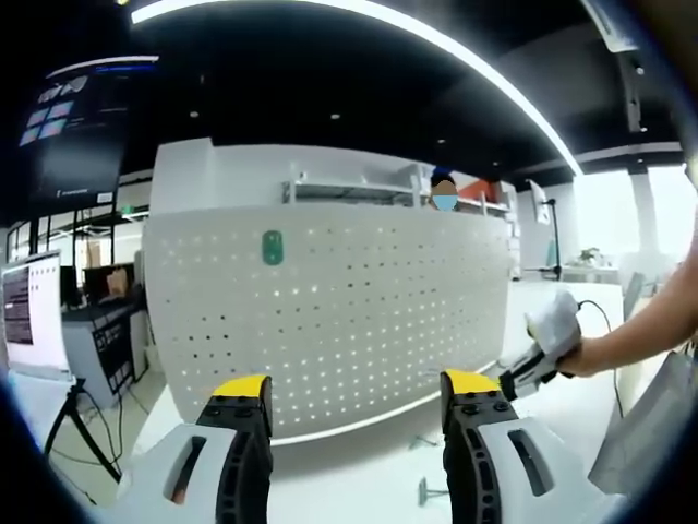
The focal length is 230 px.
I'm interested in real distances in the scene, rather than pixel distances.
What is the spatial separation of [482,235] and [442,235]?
128mm

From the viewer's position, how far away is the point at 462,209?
3.415 meters

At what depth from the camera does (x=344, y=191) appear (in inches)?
101.59

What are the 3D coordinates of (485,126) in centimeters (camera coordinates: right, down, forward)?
(184.3, -196.2, 238.1)

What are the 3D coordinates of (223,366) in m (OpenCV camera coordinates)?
(-0.177, 0.134, 0.260)

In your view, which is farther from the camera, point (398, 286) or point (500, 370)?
point (500, 370)

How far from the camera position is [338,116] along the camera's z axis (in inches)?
87.62

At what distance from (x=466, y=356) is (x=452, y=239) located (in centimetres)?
25.5

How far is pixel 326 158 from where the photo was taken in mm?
2801

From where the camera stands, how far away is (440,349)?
0.401 m

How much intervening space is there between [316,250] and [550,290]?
62.78 inches

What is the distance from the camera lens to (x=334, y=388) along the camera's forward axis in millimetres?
322

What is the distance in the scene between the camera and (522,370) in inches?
9.47

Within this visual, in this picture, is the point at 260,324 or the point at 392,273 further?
the point at 392,273

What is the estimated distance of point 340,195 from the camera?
8.842ft

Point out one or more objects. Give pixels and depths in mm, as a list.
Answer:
- pegboard [326, 317]: 315 mm

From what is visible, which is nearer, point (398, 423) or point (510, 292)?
point (398, 423)

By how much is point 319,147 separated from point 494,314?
9.698ft
